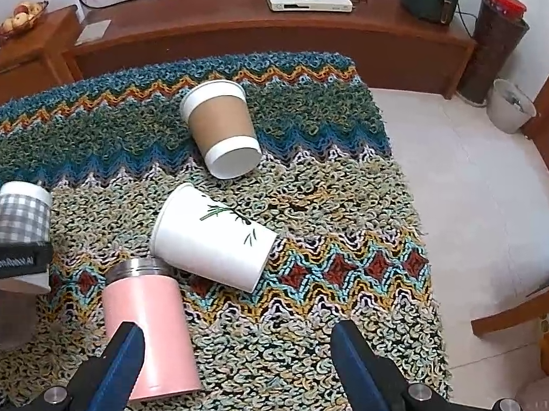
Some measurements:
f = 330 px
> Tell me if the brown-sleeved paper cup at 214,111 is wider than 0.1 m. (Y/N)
N
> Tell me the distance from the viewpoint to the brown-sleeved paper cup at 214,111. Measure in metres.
~0.299 m
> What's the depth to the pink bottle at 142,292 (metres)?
~0.228 m
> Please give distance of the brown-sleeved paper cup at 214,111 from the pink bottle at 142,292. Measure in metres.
~0.181 m
